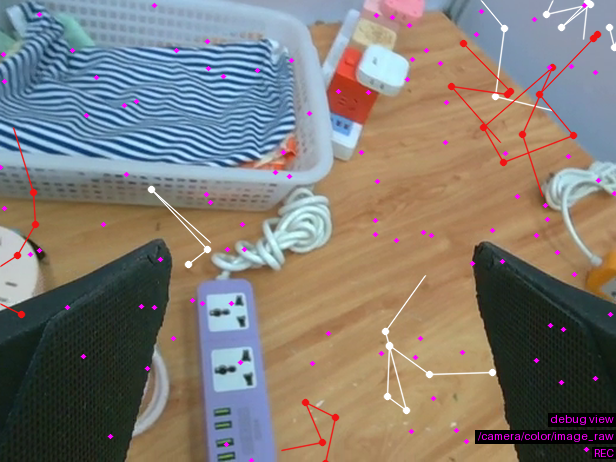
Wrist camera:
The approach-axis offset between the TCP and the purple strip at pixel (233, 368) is 6.6 centimeters.
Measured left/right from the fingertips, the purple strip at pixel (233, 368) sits 7.1 centimeters to the left.
